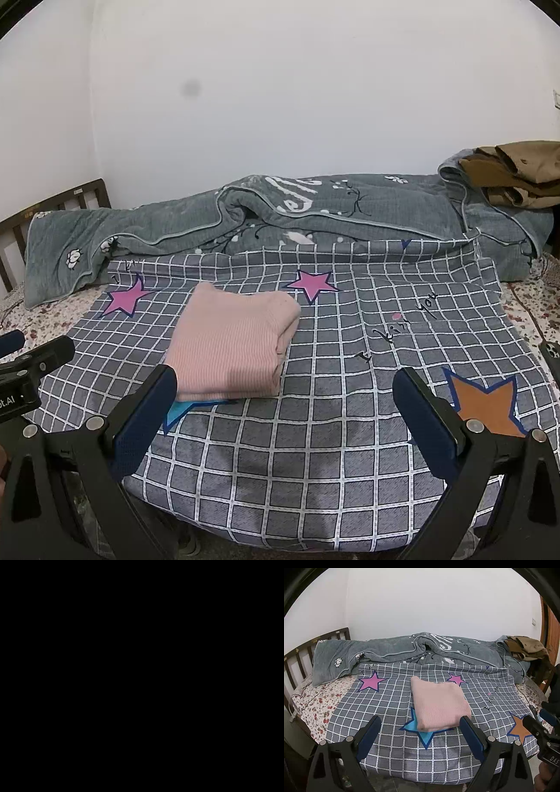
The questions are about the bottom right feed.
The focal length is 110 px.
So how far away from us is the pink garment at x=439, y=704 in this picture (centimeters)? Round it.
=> 35 cm or so.
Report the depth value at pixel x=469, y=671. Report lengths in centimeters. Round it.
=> Looks like 61 cm.
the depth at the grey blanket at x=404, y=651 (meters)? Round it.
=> Approximately 0.63 m.
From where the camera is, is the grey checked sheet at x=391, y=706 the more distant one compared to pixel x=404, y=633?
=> no
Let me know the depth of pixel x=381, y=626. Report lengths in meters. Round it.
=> Looks like 0.88 m.
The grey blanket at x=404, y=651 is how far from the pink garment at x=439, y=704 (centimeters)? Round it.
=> It comes to 43 cm.
